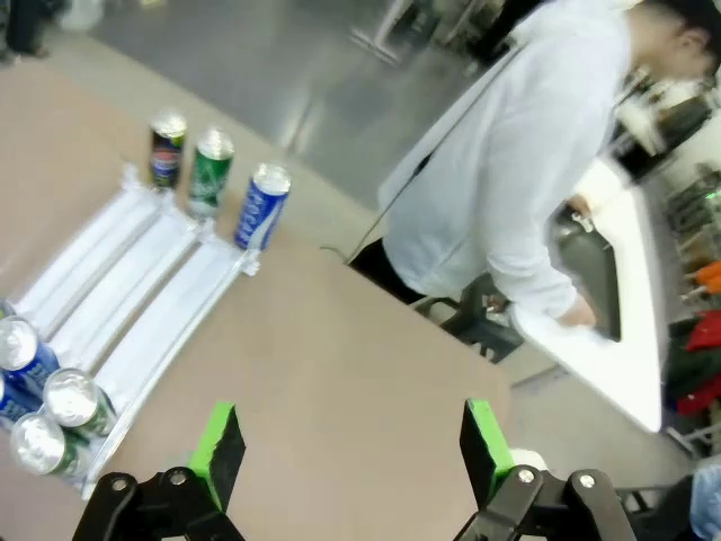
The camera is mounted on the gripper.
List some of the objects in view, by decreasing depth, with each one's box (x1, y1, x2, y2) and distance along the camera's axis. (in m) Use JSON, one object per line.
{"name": "red cloth", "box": [686, 311, 721, 352], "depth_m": 2.389}
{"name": "red cloth", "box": [676, 374, 721, 416], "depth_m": 2.249}
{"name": "black chair", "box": [416, 274, 524, 364], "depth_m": 1.409}
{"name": "black chair", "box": [617, 476, 698, 541], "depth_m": 1.226}
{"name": "white table", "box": [511, 160, 666, 432], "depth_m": 0.839}
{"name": "blue soda can", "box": [234, 163, 291, 250], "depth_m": 0.478}
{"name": "black soda can", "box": [150, 109, 187, 189], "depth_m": 0.474}
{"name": "green soda can", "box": [189, 127, 234, 219], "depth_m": 0.466}
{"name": "white can rack", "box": [10, 166, 259, 498], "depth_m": 0.451}
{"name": "green soda can", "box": [43, 369, 117, 438], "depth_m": 0.273}
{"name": "blue soda can", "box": [0, 316, 60, 399], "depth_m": 0.266}
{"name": "green soda can", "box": [10, 414, 92, 480], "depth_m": 0.240}

